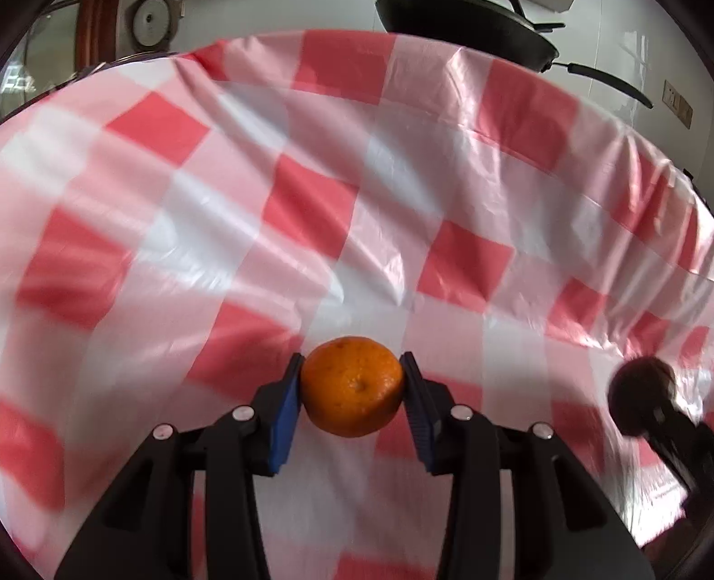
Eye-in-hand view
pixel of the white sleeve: No white sleeve in this image.
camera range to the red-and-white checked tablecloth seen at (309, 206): 7.0in.
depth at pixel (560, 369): 6.6in.
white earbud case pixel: No white earbud case in view.
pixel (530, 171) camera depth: 6.3in.
